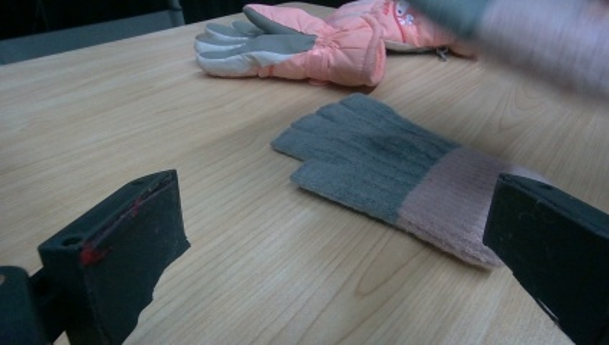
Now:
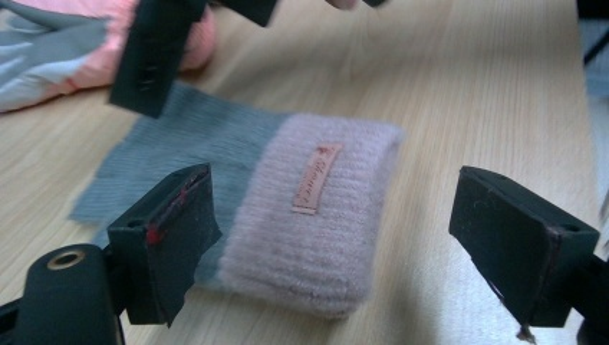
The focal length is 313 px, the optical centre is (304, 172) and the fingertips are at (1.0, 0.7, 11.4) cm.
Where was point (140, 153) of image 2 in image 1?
[326, 123]
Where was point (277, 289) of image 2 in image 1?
[437, 239]
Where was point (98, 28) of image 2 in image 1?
[307, 39]
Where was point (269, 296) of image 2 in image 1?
[432, 242]
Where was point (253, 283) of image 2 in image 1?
[419, 230]
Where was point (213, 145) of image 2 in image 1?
[389, 141]
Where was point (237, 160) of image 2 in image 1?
[412, 157]
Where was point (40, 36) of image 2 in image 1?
[261, 35]
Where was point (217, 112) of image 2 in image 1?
[391, 121]
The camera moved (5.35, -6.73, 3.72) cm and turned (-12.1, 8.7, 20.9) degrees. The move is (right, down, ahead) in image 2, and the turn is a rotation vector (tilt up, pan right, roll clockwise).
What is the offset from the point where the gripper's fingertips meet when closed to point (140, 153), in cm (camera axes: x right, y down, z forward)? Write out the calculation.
In image 1: (326, 123)
Lens distortion: small
With the camera's turn undone = (326, 123) rotated by (12.1, -8.7, -20.9) degrees = (246, 57)
Disparity in x = 246 - 140 = 106 px
Pixels from centre = 246 - 304 = -58 px
Depth = (focal length * move right - pixels from centre * move ahead) / disparity = (313 * 5.35 - (-58) * 3.72) / 106 = (1674.55 - (-215.76)) / 106 = 1890.31 / 106 = 17.8 cm
Right of the camera = (x - centre x) * depth / focal length = (140 - 304) * 17.8 / 313 = -9.3 cm
Down from the camera = (y - centre y) * depth / focal length = (153 - 172) * 17.8 / 313 = -1.1 cm
From the fingertips = (right, down, depth) - fingertips = (-9.3, -1.1, 17.8) - (1.0, 0.7, 11.4) = (-10.3, -1.8, 6.4) cm
Between the fingers? no
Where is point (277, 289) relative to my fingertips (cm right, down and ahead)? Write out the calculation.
In image 1: (437, 239)
Lens distortion: small
With the camera's turn undone = (437, 239) rotated by (12.1, -8.7, -20.9) degrees = (386, 131)
Disparity in y = 131 - 289 = -158 px
Pixels from centre = 131 - 172 = -41 px
Depth = (focal length * move down - pixels from centre * move ahead) / disparity = (313 * (-6.73) - (-41) * 3.72) / (-158) = (-2106.49 - (-152.52)) / (-158) = -1953.97 / (-158) = 12.4 cm
Right of the camera = (x - centre x) * depth / focal length = (277 - 304) * 12.4 / 313 = -1.1 cm
Down from the camera = (y - centre y) * depth / focal length = (289 - 172) * 12.4 / 313 = 4.6 cm
From the fingertips = (right, down, depth) - fingertips = (-1.1, 4.6, 12.4) - (1.0, 0.7, 11.4) = (-2.1, 3.9, 1.0) cm
Between the fingers? no
